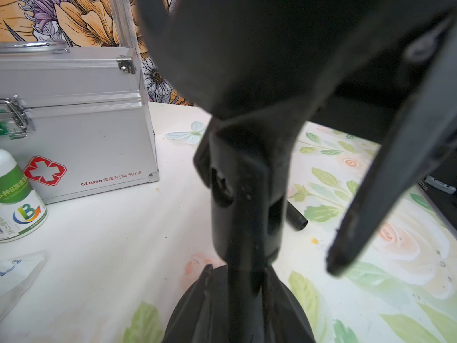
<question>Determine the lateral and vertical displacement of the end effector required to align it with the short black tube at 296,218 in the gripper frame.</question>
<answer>2.8in to the right; 3.0in down</answer>
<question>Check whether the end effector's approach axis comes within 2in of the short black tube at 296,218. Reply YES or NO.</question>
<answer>NO</answer>
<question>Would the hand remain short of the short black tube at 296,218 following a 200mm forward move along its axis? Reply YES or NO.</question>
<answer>NO</answer>
